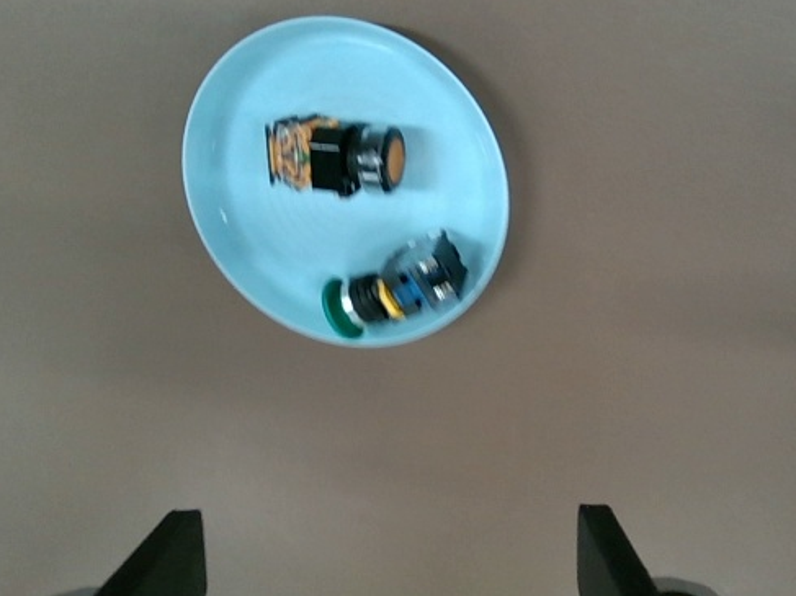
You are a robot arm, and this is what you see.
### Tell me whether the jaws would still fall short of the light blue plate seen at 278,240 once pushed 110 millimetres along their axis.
yes

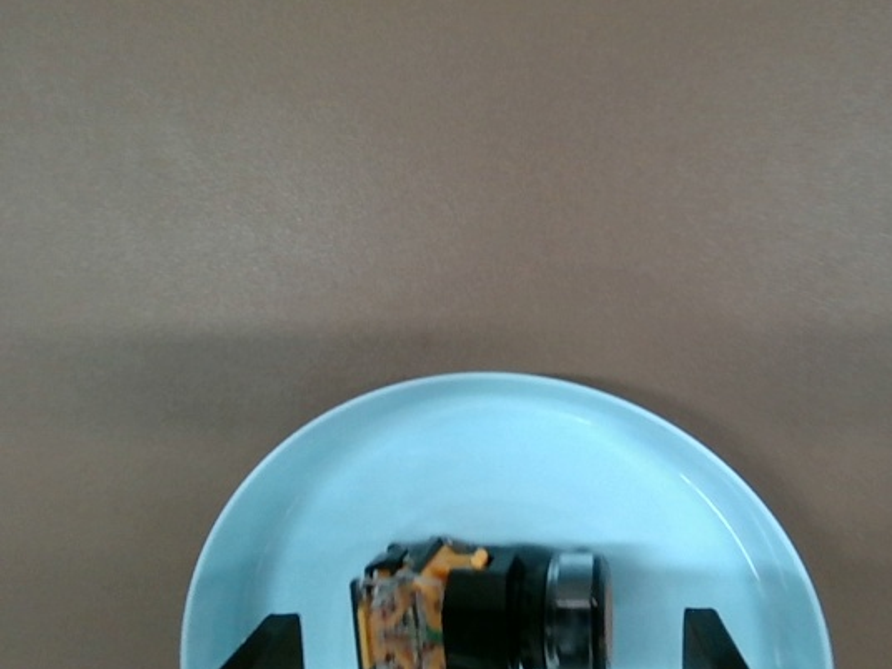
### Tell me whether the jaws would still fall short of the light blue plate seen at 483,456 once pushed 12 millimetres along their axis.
yes

